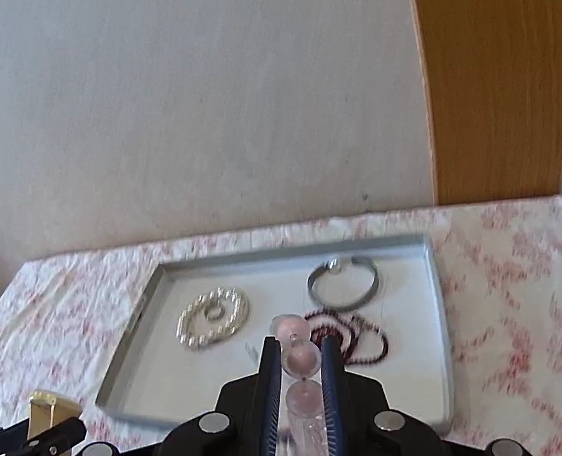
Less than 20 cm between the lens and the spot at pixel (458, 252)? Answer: no
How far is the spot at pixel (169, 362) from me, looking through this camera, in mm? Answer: 343 mm
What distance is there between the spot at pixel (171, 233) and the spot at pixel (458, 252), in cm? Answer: 38.0 cm
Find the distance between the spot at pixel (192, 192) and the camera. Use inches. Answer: 19.1 in
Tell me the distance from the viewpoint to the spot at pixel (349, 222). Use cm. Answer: 43.6 cm
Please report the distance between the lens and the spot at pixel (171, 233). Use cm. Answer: 53.4 cm
